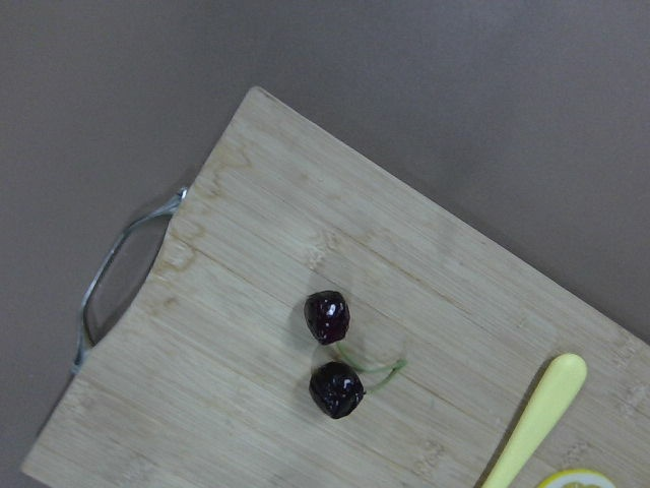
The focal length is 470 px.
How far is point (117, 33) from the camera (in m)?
0.236
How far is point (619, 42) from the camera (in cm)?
25.0
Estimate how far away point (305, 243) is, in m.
0.240
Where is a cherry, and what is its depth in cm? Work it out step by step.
Pixel: (326, 307)
Opposite edges: (319, 291), (335, 341)
Apparent size = sqrt((335 - 319)^2 + (341 - 291)^2) = 52 px
True size ≈ 2.5 cm
Depth = focal length * true size / apparent size = 470 * 2.5 / 52 = 22.6 cm
